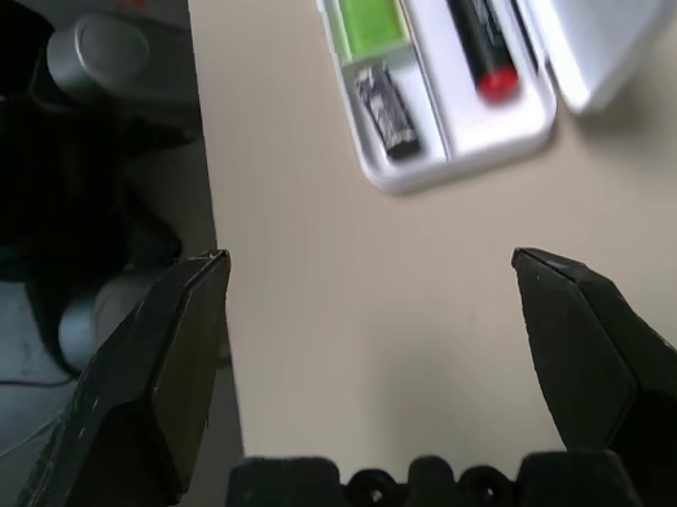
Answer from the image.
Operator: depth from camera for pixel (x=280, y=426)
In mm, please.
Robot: ~223 mm
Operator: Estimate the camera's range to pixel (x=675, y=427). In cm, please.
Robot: ~7 cm
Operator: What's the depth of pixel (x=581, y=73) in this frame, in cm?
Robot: ~19 cm
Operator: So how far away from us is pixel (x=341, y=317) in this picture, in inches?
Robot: ~9 in
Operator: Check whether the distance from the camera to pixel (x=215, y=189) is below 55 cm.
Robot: Yes
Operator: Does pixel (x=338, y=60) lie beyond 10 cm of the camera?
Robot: Yes
